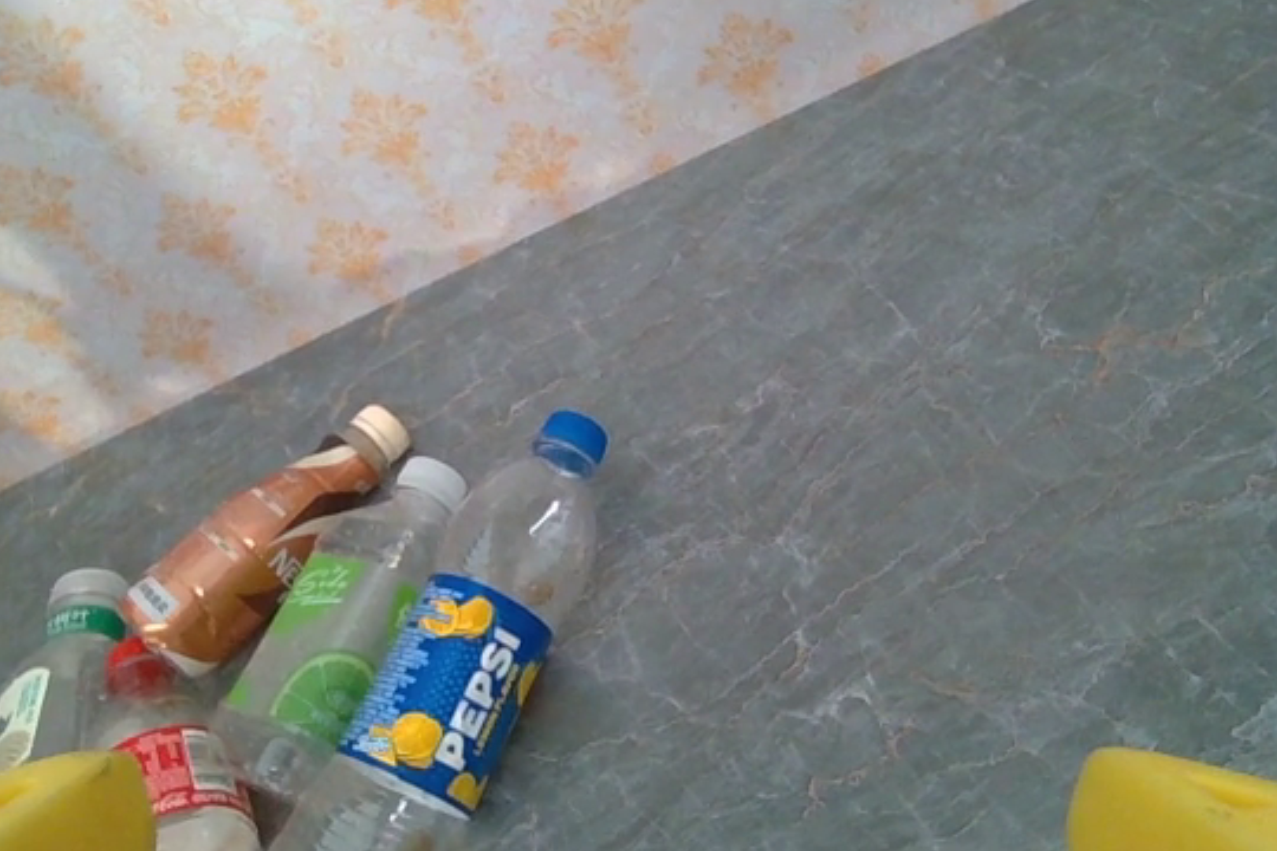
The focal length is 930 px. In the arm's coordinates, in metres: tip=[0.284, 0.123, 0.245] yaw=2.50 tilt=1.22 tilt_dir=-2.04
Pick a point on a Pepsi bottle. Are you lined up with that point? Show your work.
Pepsi bottle: pixel (443, 679)
Where the gripper would land if lowered vertically: below the image
Offset right in the image ~ -0.150 m
Offset up in the image ~ 0.127 m
Image right, in the arm's axes = (cos(yaw), sin(yaw)) = (cos(2.50), sin(2.50)) = (-0.801, 0.598)
Image up, in the arm's axes = (-sin(yaw), cos(yaw)) = (-0.598, -0.801)
Move = offset right * image right + offset up * image up = -0.150 * (-0.801, 0.598) + 0.127 * (-0.598, -0.801) = (0.044, -0.191) m
Target = tip + move = (0.284, 0.123) + (0.044, -0.191) = (0.328, -0.068) m
Distance to move = sqrt(0.044**2 + (-0.191)**2) = 0.196 m
Lined up (within 0.02 m)? 0.196 >= 0.02, so no
